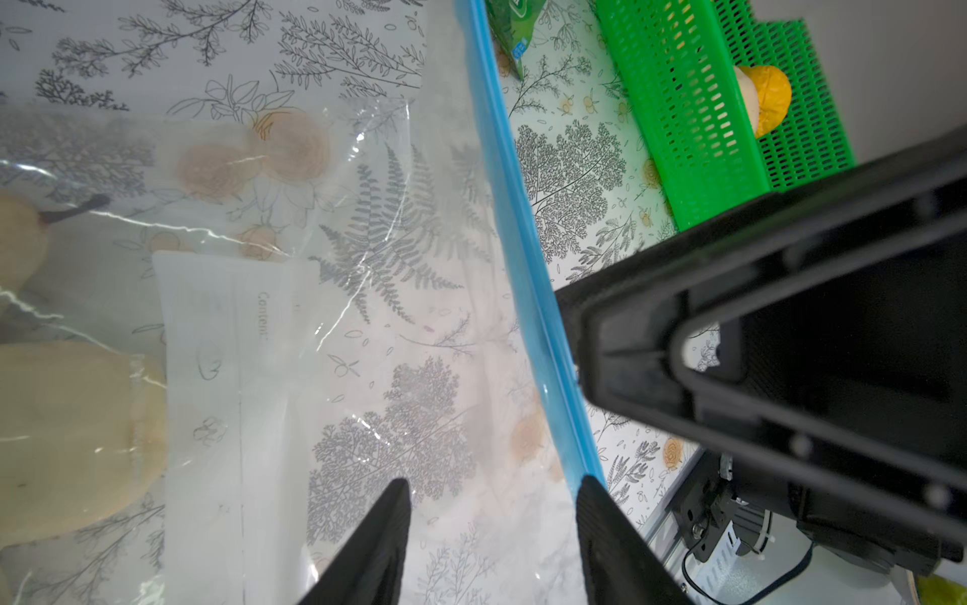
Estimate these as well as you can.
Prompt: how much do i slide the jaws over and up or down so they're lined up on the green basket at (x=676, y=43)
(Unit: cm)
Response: 15.4 cm right; 13.8 cm up.

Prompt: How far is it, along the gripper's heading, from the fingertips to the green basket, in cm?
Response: 27.5 cm.

